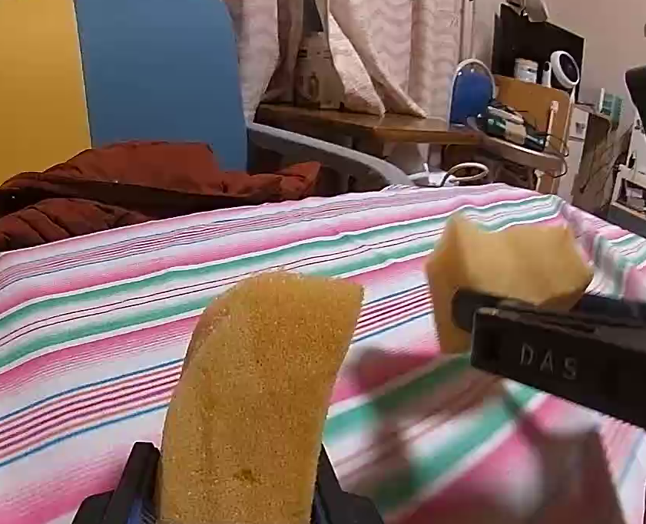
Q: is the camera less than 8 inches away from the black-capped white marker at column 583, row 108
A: black-capped white marker not visible
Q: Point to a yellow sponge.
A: column 257, row 400
